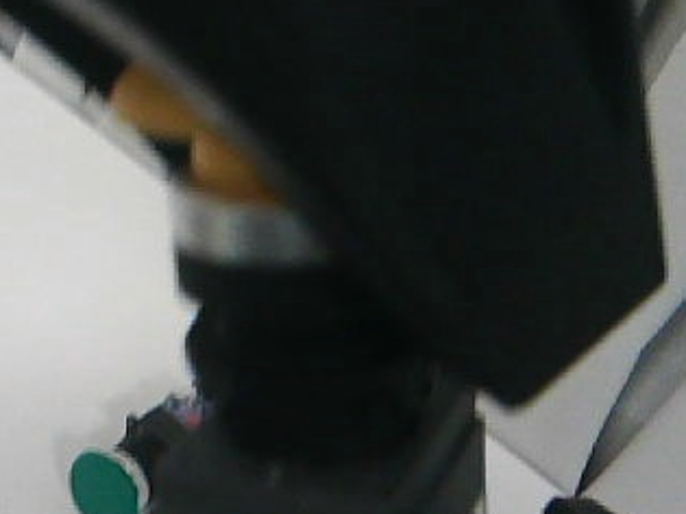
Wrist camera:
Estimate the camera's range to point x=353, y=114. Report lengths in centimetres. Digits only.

7

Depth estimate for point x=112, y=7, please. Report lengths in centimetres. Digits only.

7

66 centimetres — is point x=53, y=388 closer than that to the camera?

yep

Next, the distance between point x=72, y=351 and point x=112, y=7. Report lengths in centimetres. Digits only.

48

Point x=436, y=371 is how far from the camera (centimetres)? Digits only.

10

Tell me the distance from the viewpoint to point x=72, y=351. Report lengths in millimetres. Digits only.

531

